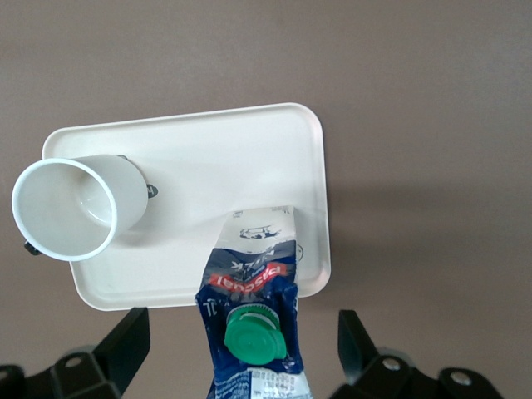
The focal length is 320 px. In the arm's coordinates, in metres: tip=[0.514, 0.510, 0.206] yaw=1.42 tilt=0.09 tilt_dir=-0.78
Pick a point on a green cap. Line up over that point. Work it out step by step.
Green cap: at (253, 340)
Spot straight below the gripper: (252, 289)
Gap right in the picture ≈ 0.003 m
Gap up in the picture ≈ -0.019 m
Picture right, in the arm's axes = (cos(yaw), sin(yaw)) = (cos(1.42), sin(1.42)) = (0.150, 0.989)
Picture up, in the arm's axes = (-sin(yaw), cos(yaw)) = (-0.989, 0.150)
Move = gap right × picture right + gap up × picture up = 0.003 × (0.150, 0.989) + (-0.019) × (-0.989, 0.150) = (0.019, 0.000) m
Goal = tip + move = (0.514, 0.510) + (0.019, 0.000) = (0.533, 0.510) m
Length of the move = √(0.019² + 0.000²) = 0.019 m
Lined up before the move (within 0.02 m)? 0.019 < 0.02, so yes
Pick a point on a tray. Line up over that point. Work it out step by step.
Tray: at (209, 165)
Spot straight below the gripper: (252, 289)
Gap right in the picture ≈ -0.062 m
Gap up in the picture ≈ 0.060 m
Picture right, in the arm's axes = (cos(yaw), sin(yaw)) = (cos(1.42), sin(1.42)) = (0.150, 0.989)
Picture up, in the arm's axes = (-sin(yaw), cos(yaw)) = (-0.989, 0.150)
Move = gap right × picture right + gap up × picture up = -0.062 × (0.150, 0.989) + 0.060 × (-0.989, 0.150) = (-0.069, -0.052) m
Goal = tip + move = (0.514, 0.510) + (-0.069, -0.052) = (0.445, 0.458) m
Length of the move = √((-0.069)² + (-0.052)²) = 0.086 m
Lined up before the move (within 0.02 m)? 0.086 ≥ 0.02, so no
